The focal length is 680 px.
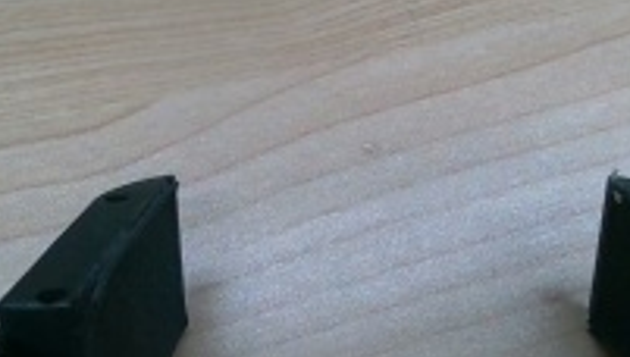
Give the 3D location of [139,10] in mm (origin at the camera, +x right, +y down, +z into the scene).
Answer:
(-36, -34, 139)

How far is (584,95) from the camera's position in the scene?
127mm

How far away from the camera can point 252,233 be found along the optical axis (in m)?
0.113

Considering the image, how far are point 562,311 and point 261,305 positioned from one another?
4.7 centimetres

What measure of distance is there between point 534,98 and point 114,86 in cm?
7.9

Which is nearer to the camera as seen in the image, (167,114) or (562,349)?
(562,349)

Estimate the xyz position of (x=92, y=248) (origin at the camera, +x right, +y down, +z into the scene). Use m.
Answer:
(-0.024, 0.008, 0.072)

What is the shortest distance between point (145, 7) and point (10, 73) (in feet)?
0.096

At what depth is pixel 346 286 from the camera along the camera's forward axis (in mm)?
108

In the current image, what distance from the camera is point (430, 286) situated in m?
0.108

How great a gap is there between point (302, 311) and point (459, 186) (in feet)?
0.114

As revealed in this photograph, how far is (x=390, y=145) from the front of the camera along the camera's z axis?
0.400 ft

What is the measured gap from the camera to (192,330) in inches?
4.13

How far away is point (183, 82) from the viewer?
0.425 feet

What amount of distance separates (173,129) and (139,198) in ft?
0.139

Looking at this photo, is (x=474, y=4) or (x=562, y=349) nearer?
(x=562, y=349)

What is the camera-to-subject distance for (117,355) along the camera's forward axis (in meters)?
0.070

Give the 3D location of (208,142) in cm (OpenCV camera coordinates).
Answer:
(-1.9, -0.6, 12.3)

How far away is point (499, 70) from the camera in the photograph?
13.0 cm

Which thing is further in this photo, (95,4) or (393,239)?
(95,4)
